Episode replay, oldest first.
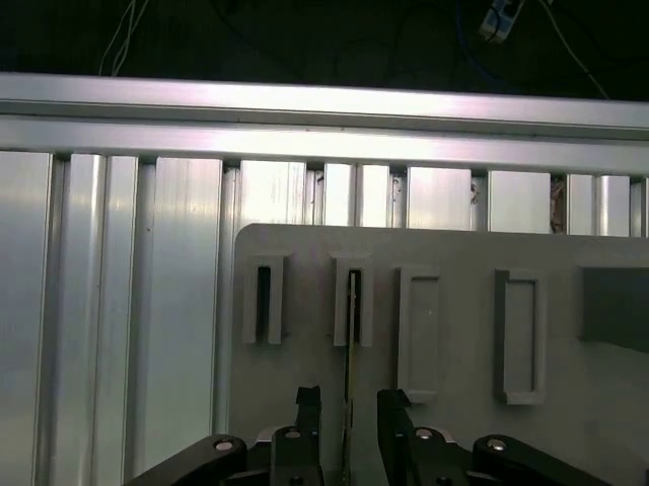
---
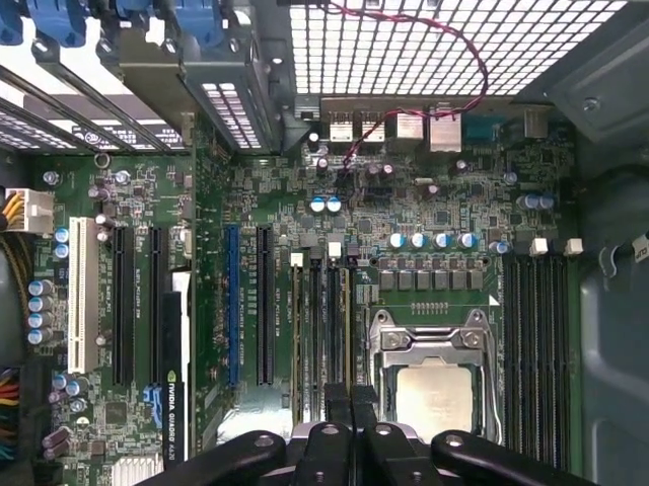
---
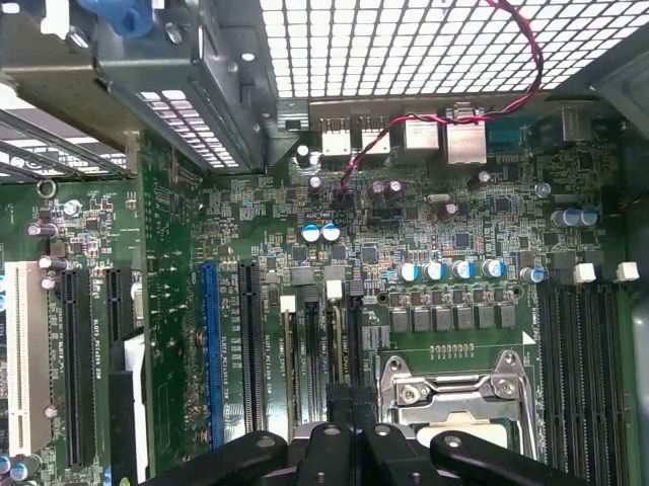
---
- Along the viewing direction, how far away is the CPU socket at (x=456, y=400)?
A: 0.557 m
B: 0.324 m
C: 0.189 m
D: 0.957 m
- C
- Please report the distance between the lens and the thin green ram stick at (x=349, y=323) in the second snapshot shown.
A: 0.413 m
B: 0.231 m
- B
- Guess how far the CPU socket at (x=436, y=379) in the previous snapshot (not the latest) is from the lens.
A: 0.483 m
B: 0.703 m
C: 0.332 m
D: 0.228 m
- D
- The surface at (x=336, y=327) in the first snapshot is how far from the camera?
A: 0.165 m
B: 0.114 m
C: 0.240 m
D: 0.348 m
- A
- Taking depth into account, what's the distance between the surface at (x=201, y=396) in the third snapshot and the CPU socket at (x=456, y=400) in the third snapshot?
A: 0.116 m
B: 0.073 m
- A
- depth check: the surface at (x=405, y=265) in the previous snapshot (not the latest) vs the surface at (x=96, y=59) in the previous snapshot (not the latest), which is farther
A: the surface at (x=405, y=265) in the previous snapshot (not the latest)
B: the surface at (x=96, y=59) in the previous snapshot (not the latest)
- A
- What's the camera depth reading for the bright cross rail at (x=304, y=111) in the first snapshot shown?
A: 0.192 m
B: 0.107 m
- A
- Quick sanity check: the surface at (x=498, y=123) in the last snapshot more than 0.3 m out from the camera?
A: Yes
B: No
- B
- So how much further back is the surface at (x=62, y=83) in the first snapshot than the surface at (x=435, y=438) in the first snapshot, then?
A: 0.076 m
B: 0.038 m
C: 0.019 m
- A
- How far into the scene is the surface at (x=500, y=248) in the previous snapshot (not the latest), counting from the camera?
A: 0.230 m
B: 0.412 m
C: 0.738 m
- A
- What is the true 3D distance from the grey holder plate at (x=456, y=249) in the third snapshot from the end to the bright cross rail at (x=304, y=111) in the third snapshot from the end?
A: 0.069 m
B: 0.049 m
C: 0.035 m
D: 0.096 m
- D
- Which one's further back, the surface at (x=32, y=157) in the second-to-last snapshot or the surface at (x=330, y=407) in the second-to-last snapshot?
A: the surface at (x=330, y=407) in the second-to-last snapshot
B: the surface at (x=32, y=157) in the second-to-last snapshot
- B
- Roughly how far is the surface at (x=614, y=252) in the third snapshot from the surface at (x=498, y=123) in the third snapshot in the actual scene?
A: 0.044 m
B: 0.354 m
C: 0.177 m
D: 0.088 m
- D
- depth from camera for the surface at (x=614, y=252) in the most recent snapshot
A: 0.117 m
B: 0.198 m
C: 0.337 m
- B
